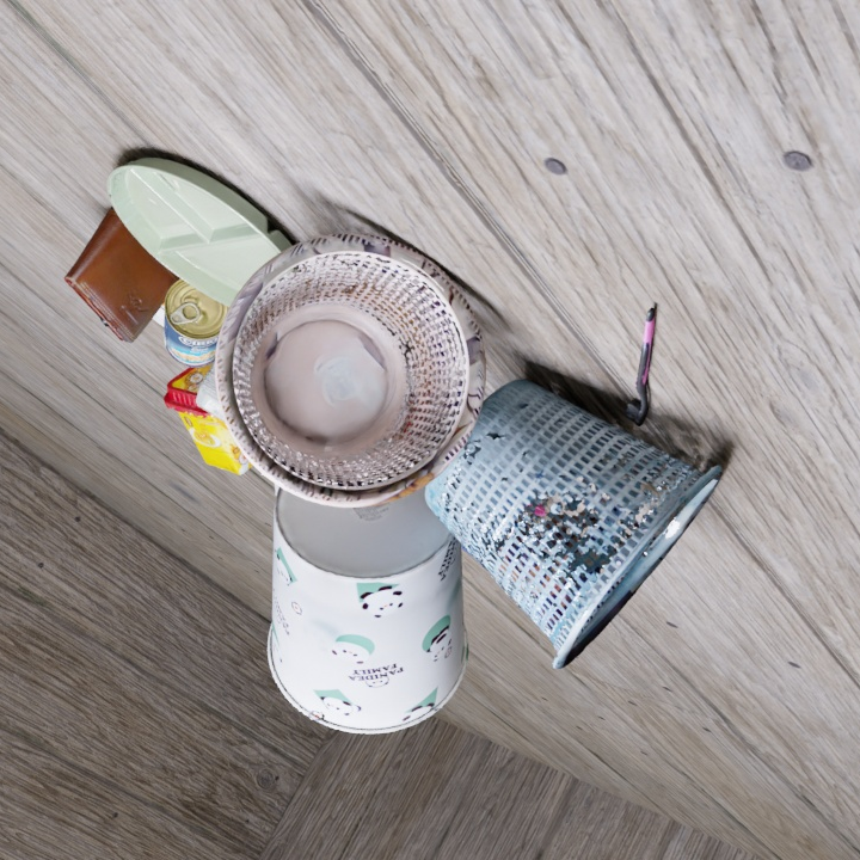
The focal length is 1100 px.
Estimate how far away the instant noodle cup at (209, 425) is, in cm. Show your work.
Edges: (192, 367), (237, 475)
Physical size parallel to the image plane ≈ 14.8 cm
Size in pixels = √((237 - 192)² + (475 - 367)²) = 117 px
Depth = focal length · physical size / size in pixels = 1100 · 14.8 / 117 = 139.1 cm
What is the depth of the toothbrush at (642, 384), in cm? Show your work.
Edges: (657, 304), (632, 422)
Physical size parallel to the image plane ≈ 9.7 cm
Size in pixels = √((657 - 632)² + (422 - 304)²) = 121 px
Depth = focal length · physical size / size in pixels = 1100 · 9.7 / 121 = 88.2 cm
